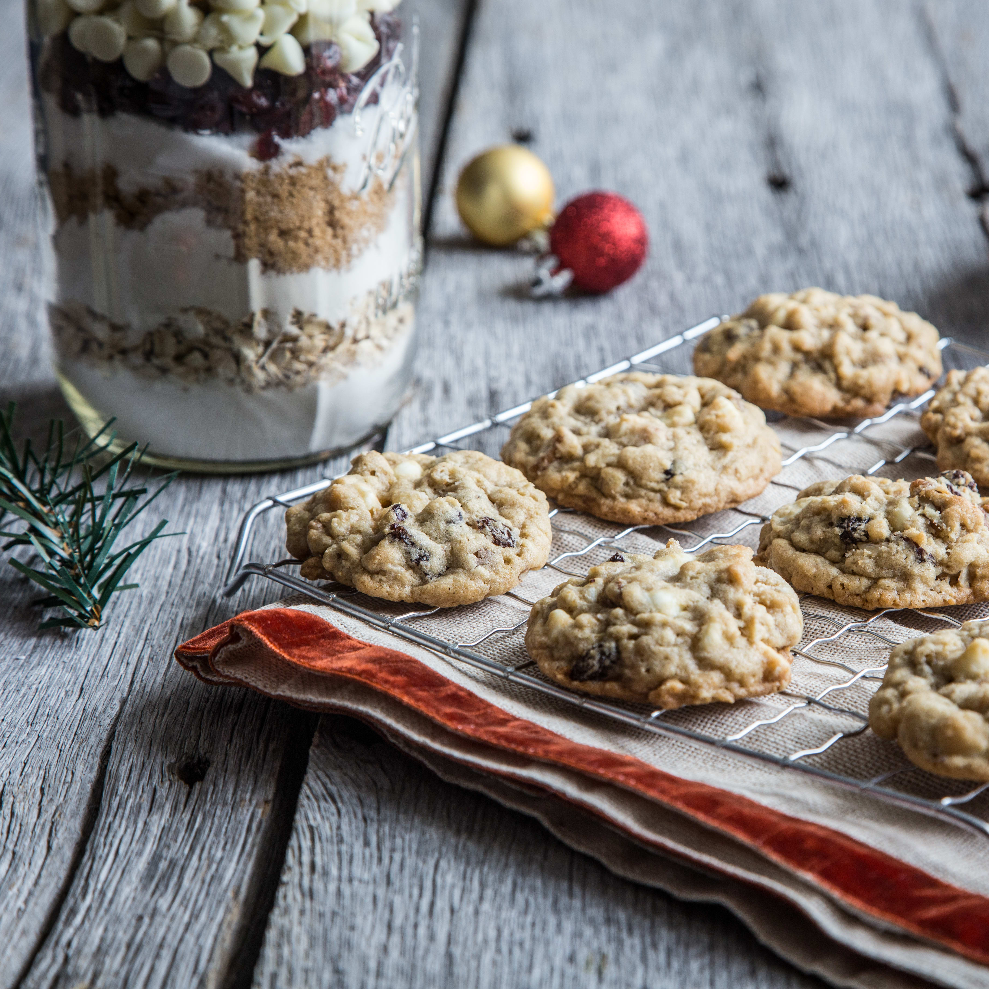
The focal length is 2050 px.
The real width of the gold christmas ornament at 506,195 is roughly 31 millimeters.
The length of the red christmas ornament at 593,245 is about 41 millimeters.
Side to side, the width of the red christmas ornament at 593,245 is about 29 millimeters.
